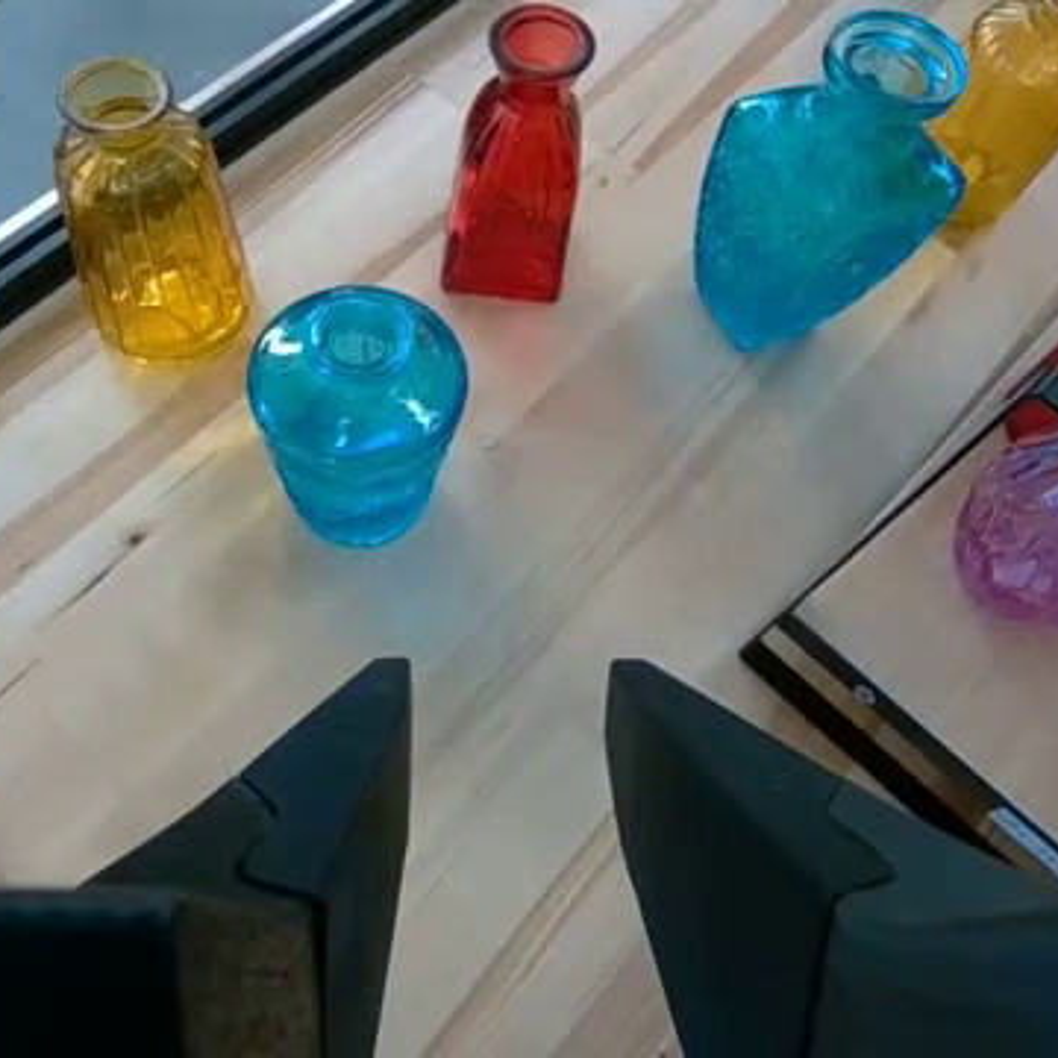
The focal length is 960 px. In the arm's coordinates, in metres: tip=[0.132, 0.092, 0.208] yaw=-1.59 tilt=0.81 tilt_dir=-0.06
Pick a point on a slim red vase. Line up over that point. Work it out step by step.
Slim red vase: at (518, 171)
Where the gripper would land: (444, 902)
Gap right in the picture ≈ 0.027 m
Gap up in the picture ≈ 0.251 m
Picture right, in the arm's axes = (cos(yaw), sin(yaw)) = (cos(-1.59), sin(-1.59)) = (-0.019, -1.000)
Picture up, in the arm's axes = (-sin(yaw), cos(yaw)) = (1.000, -0.019)
Move = gap right × picture right + gap up × picture up = 0.027 × (-0.019, -1.000) + 0.251 × (1.000, -0.019) = (0.250, -0.032) m
New position = tip + move = (0.132, 0.092) + (0.250, -0.032) = (0.382, 0.060) m
Length of the move = √(0.250² + (-0.032)²) = 0.252 m
Already lined up (within 0.02 m)? 0.252 ≥ 0.02, so no
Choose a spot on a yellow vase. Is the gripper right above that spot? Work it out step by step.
Yellow vase: at (157, 251)
Where the gripper would land: (444, 902)
Gap right in the picture ≈ -0.103 m
Gap up in the picture ≈ 0.211 m
Picture right, in the arm's axes = (cos(yaw), sin(yaw)) = (cos(-1.59), sin(-1.59)) = (-0.019, -1.000)
Picture up, in the arm's axes = (-sin(yaw), cos(yaw)) = (1.000, -0.019)
Move = gap right × picture right + gap up × picture up = -0.103 × (-0.019, -1.000) + 0.211 × (1.000, -0.019) = (0.213, 0.099) m
New position = tip + move = (0.132, 0.092) + (0.213, 0.099) = (0.345, 0.191) m
Length of the move = √(0.213² + 0.099²) = 0.235 m
Lined up (within 0.02 m)? 0.235 ≥ 0.02, so no
